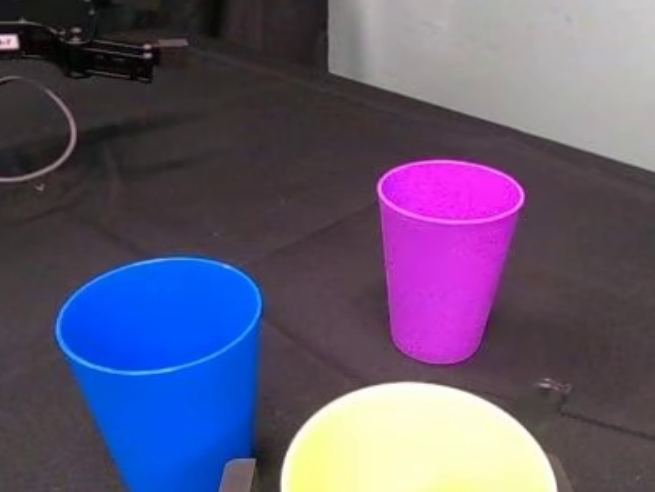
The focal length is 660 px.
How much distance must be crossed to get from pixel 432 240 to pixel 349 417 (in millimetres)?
106

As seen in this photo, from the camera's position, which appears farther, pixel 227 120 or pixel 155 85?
pixel 155 85

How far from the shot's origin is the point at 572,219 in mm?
432

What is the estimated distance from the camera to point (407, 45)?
980mm

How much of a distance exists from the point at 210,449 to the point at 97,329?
0.186ft

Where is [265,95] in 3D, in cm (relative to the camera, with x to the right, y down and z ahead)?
(-6.1, -14.9, 66.2)

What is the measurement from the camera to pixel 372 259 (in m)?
0.392

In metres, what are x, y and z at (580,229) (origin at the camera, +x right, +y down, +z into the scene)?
(0.165, -0.011, 0.421)

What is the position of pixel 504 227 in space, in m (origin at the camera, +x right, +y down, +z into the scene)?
(0.072, -0.007, 0.266)

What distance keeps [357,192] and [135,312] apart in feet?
0.844

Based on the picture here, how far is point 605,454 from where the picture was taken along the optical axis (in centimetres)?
25.9

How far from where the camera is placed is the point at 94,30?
0.414 m

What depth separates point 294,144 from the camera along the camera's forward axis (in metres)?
0.551

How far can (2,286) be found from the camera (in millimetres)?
370

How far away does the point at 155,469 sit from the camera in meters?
0.210

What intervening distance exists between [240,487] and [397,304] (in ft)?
0.491

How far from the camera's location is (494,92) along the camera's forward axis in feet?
2.923

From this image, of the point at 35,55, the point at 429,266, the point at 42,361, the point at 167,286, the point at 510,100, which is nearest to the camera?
the point at 167,286

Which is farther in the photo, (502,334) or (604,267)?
(604,267)

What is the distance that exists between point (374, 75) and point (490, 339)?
0.795 m

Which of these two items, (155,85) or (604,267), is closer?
(604,267)

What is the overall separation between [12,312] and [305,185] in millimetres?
214

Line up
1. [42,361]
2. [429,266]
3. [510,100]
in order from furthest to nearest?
[510,100] → [42,361] → [429,266]
